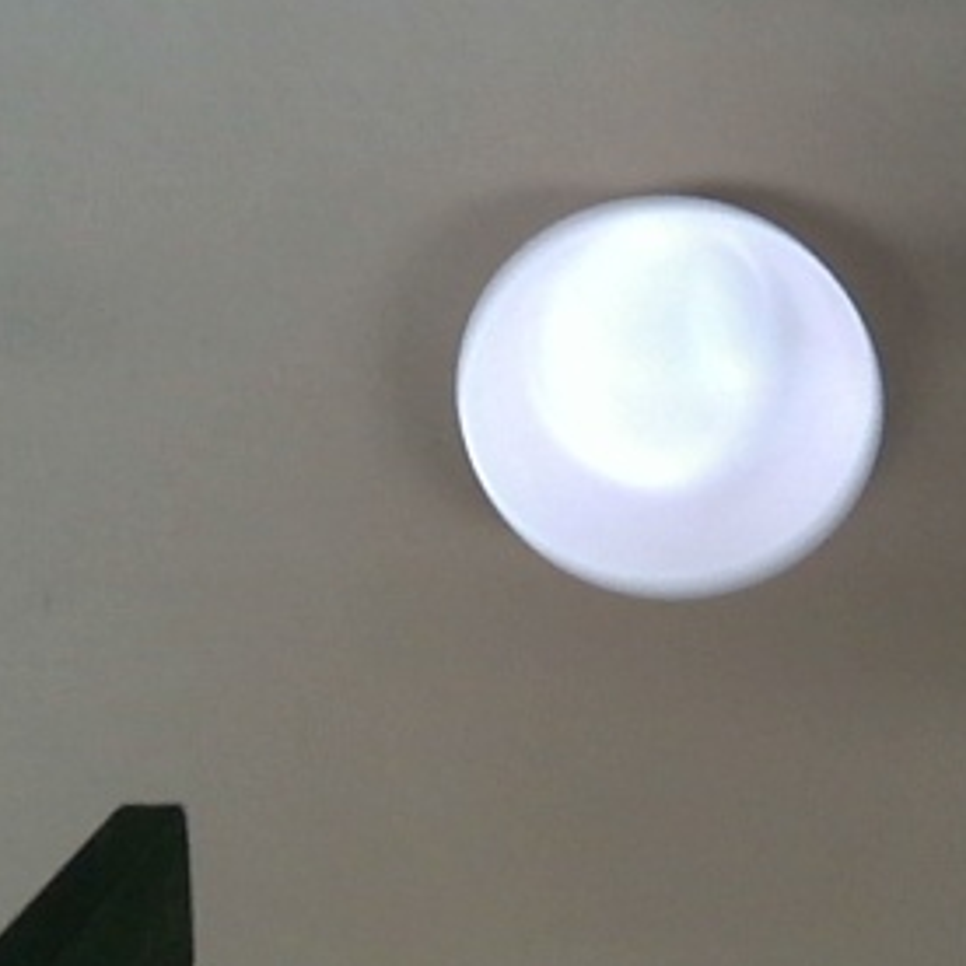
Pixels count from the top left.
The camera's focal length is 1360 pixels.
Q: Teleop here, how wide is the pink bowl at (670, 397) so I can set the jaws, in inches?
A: Around 5.0 inches across.
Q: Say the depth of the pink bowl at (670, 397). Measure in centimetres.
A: Close to 42.7 centimetres.
